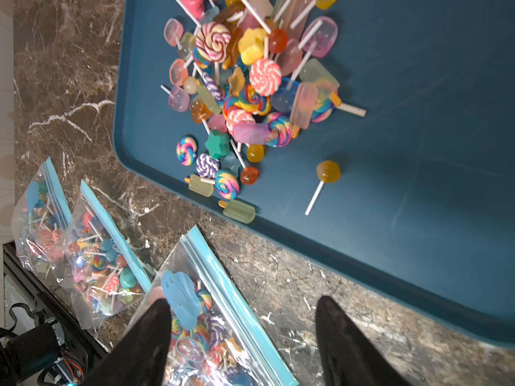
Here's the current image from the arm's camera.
Looking down the gripper's axis, how far ahead of the tips is the blue tray located at x=442, y=220?

48 mm

How far must I translate sideways so my jaws align with the ziploc bag located at x=222, y=350?

21 mm left

To center the blue tray located at x=442, y=220 on the gripper's axis, what sideways and vertical motion is required?

115 mm right, then 8 mm up

Which way, up or down in the wrist camera picture, should the jaws move so they point straight at the ziploc bag located at x=222, y=350?

Down

What distance lies between the light-blue zip strip located at x=103, y=214 and the tips of the gripper?

264 mm

How far forward, along the gripper's axis, is the ziploc bag located at x=222, y=350 from the tips of the jaws?

68 mm

